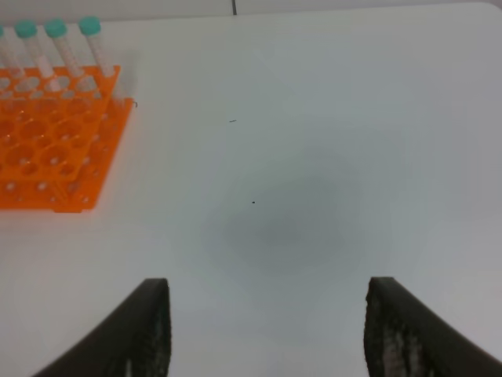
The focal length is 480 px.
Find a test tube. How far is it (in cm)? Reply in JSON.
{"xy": [25, 29], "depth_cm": 49.3}
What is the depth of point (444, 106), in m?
0.54
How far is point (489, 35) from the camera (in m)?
0.62
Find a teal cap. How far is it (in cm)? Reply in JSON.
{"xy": [89, 25], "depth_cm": 49.0}
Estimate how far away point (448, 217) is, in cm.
44.3
